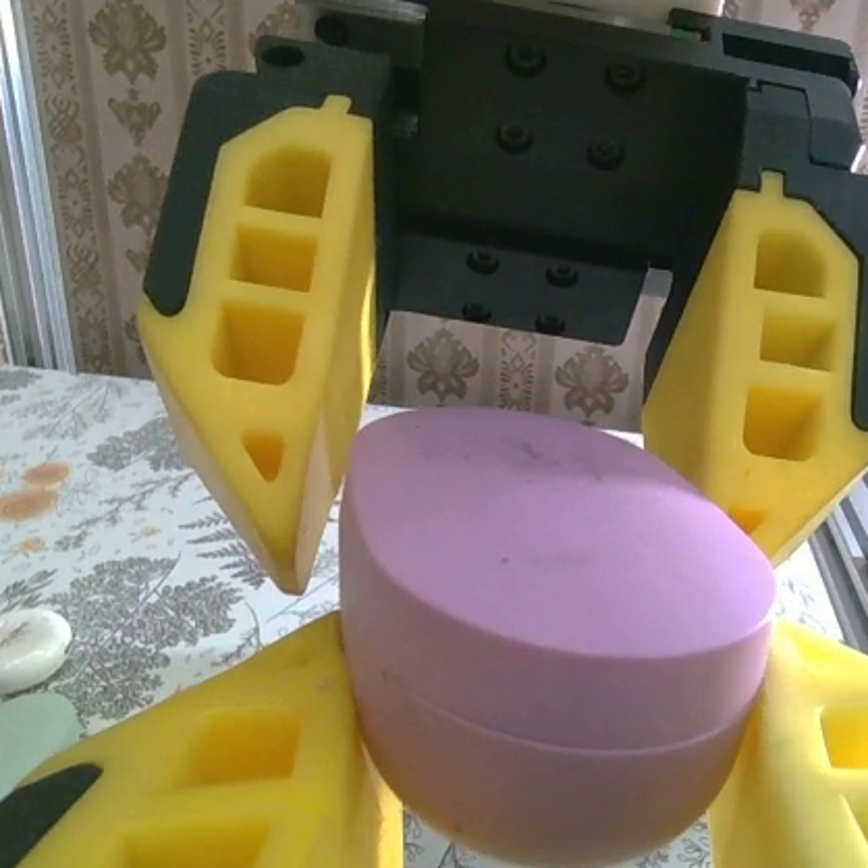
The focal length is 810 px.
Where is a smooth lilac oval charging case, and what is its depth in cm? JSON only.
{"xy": [557, 567], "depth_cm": 6.8}
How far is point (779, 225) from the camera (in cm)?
11.9
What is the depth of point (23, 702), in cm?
35.4
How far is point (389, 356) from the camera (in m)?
0.77
